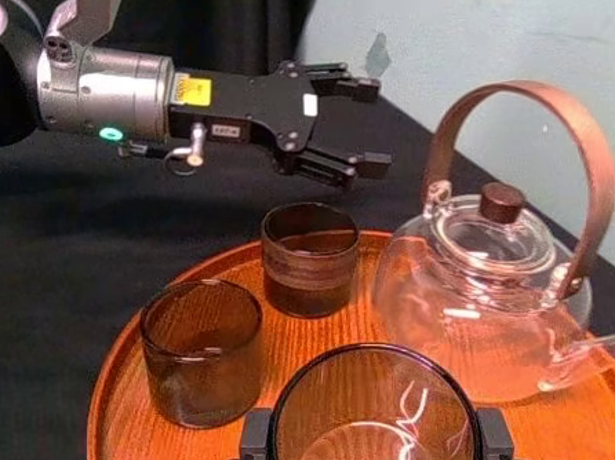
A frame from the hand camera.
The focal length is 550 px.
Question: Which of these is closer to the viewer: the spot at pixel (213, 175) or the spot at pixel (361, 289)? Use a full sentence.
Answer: The nearer to the camera, of the spot at pixel (213, 175) and the spot at pixel (361, 289), is the spot at pixel (361, 289).

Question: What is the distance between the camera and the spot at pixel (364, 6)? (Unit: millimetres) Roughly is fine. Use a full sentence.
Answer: The depth of the spot at pixel (364, 6) is 849 millimetres.

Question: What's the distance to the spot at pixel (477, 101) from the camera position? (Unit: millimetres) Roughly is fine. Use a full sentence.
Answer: From the lens, the spot at pixel (477, 101) is about 326 millimetres away.

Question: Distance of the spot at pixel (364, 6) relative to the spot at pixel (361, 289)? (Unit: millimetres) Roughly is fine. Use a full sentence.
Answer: Going straight from the spot at pixel (361, 289) to the spot at pixel (364, 6) covers 576 millimetres.

